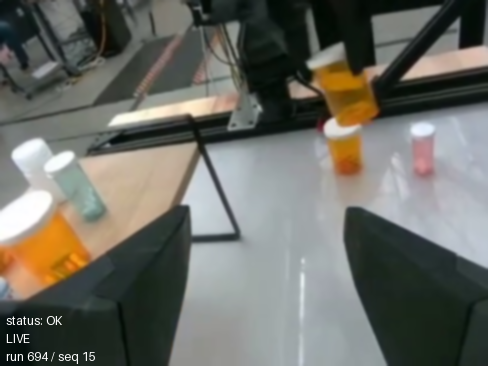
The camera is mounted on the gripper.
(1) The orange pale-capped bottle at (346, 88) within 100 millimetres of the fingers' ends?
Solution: no
